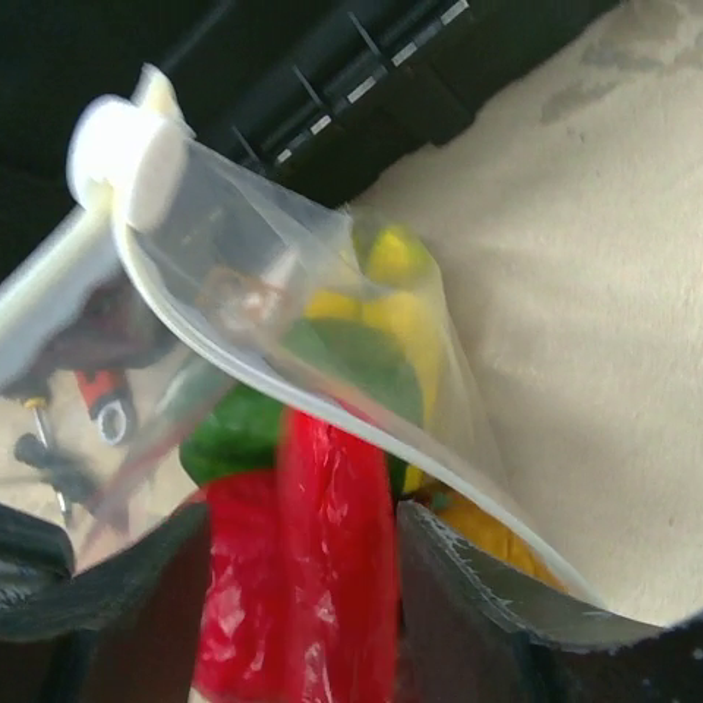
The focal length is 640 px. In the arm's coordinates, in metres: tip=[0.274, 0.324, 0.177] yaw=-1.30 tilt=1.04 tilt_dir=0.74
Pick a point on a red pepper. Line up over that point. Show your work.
Red pepper: pixel (324, 498)
Going straight down, the gripper lands at: (358, 507)
Offset right in the image ≈ -0.007 m
Offset up in the image ≈ 0.003 m
Image right, in the arm's axes = (cos(yaw), sin(yaw)) = (cos(-1.30), sin(-1.30)) = (0.267, -0.964)
Image up, in the arm's axes = (-sin(yaw), cos(yaw)) = (0.964, 0.267)
Move = offset right * image right + offset up * image up = -0.007 * (0.267, -0.964) + 0.003 * (0.964, 0.267) = (0.001, 0.008) m
New position = tip + move = (0.274, 0.324) + (0.001, 0.008) = (0.275, 0.332) m
Distance to move = sqrt(0.001^2 + 0.008^2) = 0.008 m
Lined up before moving (within 0.02 m)? 0.008 < 0.02, so yes
